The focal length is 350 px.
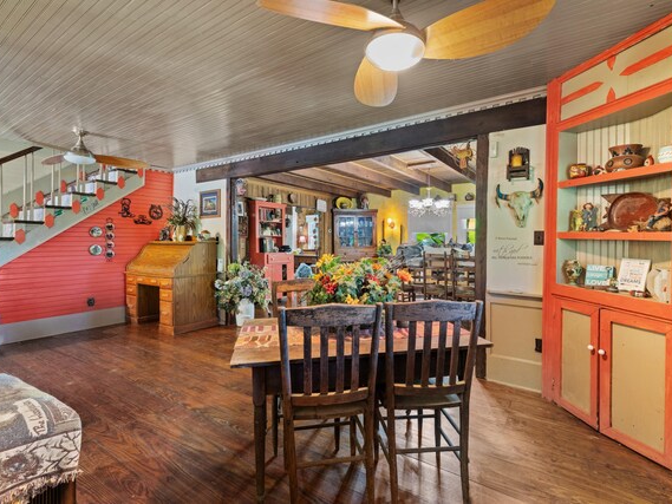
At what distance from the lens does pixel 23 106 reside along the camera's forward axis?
343 centimetres

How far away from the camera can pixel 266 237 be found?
650 cm

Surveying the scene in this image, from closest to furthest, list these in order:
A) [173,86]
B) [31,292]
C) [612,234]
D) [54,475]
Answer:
[54,475]
[612,234]
[173,86]
[31,292]

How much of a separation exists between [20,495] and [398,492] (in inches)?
63.9

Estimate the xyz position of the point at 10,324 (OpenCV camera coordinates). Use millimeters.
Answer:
(-4233, 937, 4589)

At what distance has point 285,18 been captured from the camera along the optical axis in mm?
2010

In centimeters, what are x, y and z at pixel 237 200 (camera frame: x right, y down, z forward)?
(-155, -83, 554)

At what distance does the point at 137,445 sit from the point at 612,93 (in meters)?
3.91

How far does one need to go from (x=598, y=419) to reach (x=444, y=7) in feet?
9.25

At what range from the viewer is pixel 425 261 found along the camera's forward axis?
202 inches

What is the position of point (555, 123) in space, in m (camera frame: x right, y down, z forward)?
(1.75, -1.02, 2.70)

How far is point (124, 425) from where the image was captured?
99.0 inches

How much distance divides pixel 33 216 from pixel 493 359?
6.19m

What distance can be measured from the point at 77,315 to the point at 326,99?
4834 millimetres

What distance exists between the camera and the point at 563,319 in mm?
2650

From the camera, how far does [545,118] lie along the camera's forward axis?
9.47 ft

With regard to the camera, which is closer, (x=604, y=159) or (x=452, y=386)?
(x=452, y=386)

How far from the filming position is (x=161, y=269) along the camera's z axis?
200 inches

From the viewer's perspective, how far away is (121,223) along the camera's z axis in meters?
5.60

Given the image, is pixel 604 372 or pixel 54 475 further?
pixel 604 372

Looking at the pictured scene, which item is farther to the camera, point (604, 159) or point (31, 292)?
point (31, 292)

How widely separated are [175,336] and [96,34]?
144 inches

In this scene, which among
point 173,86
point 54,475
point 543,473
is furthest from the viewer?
point 173,86
